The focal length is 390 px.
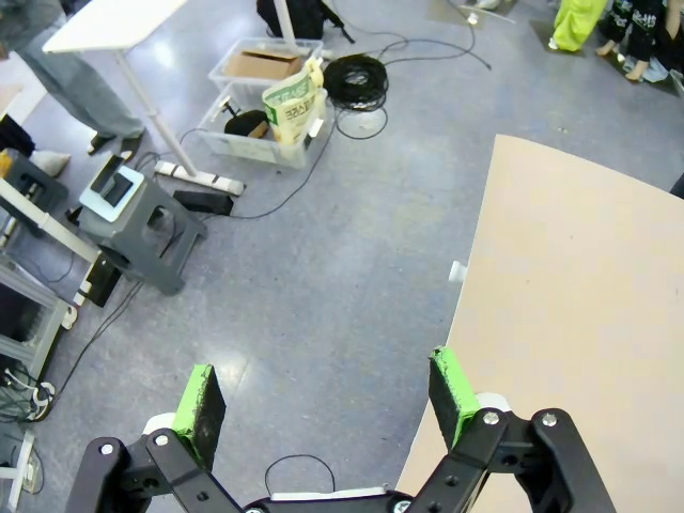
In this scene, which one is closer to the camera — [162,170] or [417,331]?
[417,331]

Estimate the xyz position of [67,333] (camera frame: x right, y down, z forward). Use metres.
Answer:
(-1.393, 0.369, 1.608)

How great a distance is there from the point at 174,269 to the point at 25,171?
1263 millimetres

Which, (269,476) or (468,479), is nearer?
(468,479)

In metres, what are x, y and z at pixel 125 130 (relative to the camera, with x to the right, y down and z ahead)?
(-1.257, -0.761, 1.929)

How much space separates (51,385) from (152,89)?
6.291 ft

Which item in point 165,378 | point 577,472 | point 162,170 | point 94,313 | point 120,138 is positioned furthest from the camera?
point 120,138

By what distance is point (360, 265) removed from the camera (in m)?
1.485

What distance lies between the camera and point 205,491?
7.3 centimetres

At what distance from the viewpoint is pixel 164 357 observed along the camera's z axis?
4.809 feet

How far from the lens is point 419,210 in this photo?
153.9cm

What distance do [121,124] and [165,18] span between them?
3.939 feet

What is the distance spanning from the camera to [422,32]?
6.657 feet

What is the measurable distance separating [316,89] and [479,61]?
1.001 metres

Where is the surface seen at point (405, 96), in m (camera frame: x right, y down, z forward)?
(0.321, -0.826, 1.807)

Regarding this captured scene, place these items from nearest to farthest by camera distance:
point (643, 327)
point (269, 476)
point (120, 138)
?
point (643, 327)
point (269, 476)
point (120, 138)

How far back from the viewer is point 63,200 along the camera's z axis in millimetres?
2030

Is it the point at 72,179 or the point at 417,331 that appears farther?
the point at 72,179

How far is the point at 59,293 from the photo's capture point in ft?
5.842

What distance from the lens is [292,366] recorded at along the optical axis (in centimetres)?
136.9

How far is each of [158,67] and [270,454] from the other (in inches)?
100.01

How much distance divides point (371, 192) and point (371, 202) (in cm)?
4.8

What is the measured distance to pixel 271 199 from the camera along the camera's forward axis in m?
1.674
